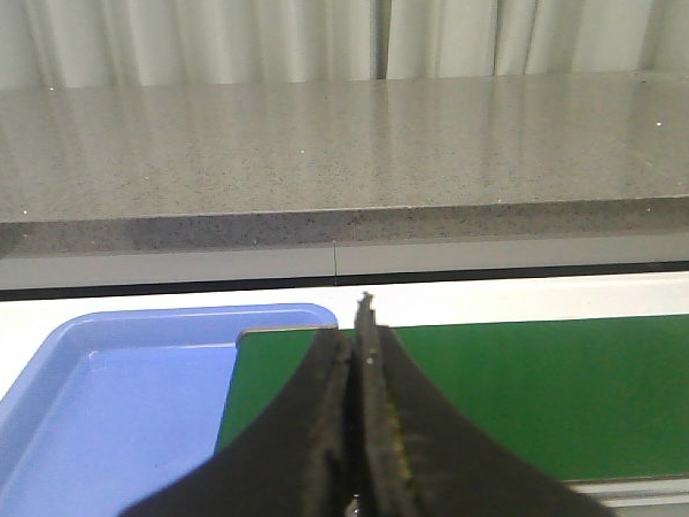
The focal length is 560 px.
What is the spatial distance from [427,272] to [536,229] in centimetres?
12.5

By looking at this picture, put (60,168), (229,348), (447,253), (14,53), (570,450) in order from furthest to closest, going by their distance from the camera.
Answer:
(14,53) → (60,168) → (447,253) → (229,348) → (570,450)

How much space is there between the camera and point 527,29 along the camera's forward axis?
1096 mm

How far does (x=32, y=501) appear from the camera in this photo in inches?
15.80

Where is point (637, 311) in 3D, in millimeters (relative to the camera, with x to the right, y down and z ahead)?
(289, 52, 557)

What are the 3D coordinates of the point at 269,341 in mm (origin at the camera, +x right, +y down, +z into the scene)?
(-58, 64, 441)

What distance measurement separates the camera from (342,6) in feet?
3.515

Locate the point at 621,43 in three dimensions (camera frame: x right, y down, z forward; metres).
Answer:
(0.563, -0.437, 1.127)

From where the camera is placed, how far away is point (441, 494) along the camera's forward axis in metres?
0.063

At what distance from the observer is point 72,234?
1.951ft

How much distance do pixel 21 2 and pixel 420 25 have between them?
744 millimetres

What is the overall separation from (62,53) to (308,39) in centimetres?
46.3

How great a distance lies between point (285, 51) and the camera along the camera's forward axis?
1117mm

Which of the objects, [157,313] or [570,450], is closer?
[570,450]

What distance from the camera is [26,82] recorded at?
43.10 inches

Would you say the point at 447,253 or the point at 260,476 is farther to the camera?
the point at 447,253

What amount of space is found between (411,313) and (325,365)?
0.486 meters

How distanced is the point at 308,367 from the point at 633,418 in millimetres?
333

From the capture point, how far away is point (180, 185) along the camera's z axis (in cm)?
66.0

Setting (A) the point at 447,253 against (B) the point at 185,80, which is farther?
(B) the point at 185,80

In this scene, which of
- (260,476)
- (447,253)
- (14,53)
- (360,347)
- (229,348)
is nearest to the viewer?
(260,476)

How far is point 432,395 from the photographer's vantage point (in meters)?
0.087

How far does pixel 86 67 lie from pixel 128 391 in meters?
0.822
